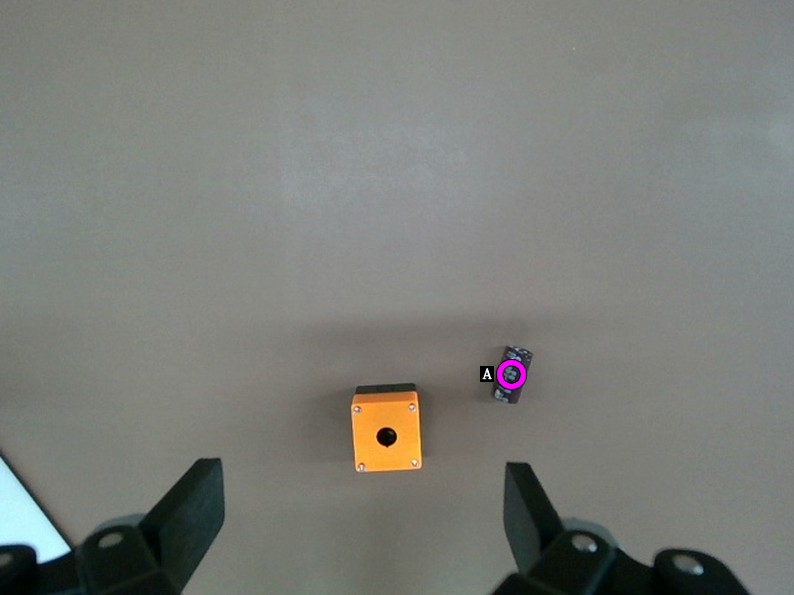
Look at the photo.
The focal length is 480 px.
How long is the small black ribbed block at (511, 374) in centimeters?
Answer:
6.2
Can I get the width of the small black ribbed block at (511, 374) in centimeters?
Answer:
3.3
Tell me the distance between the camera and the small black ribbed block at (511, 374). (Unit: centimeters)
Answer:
54.0
